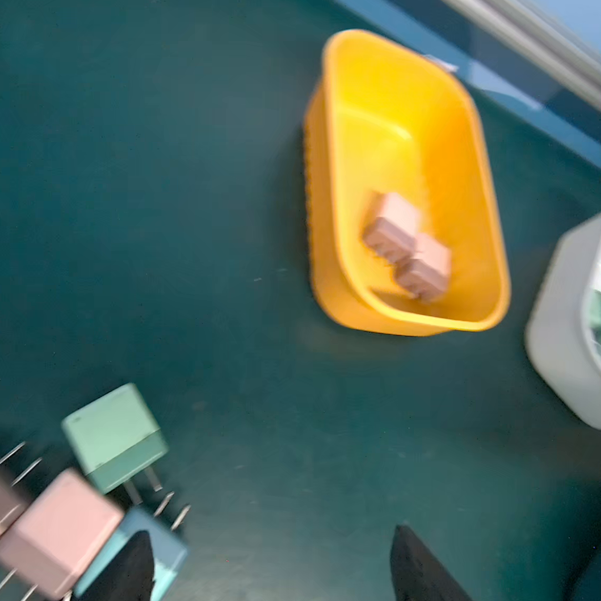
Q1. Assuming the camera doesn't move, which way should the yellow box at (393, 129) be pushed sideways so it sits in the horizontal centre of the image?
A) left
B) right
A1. A

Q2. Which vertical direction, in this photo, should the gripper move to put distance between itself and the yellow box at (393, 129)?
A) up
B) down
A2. B

